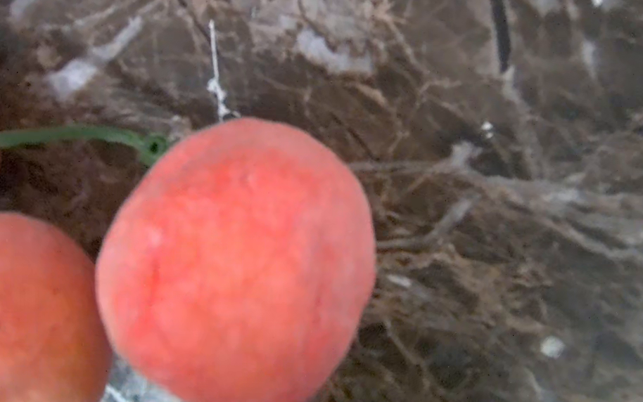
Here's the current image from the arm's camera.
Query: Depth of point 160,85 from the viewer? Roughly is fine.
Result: 10 cm
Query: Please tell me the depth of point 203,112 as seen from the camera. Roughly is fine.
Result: 10 cm
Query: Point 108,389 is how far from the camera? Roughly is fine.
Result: 11 cm
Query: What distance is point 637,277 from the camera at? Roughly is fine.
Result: 9 cm
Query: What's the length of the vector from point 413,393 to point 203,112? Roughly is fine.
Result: 7 cm
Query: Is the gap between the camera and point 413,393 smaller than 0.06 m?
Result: no
